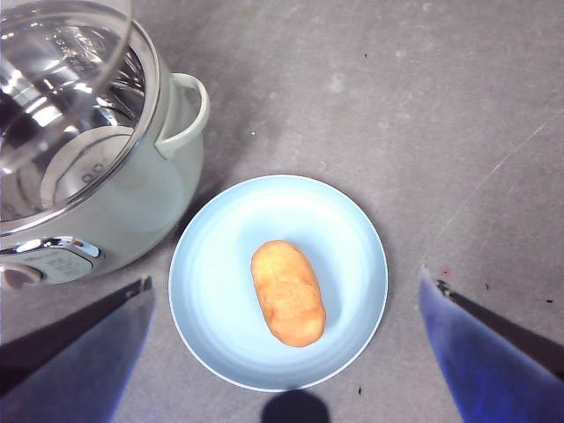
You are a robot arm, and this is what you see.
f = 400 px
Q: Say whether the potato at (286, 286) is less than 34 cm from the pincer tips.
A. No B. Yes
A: B
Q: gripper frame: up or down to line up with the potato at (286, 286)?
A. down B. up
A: A
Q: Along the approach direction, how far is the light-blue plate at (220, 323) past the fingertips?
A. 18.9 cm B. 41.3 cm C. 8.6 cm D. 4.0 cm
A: A
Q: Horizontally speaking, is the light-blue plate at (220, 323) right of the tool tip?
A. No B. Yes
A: A
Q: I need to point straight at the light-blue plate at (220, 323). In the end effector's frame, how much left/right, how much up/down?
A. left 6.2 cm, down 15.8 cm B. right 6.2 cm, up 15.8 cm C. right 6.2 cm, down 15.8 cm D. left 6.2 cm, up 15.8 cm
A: A
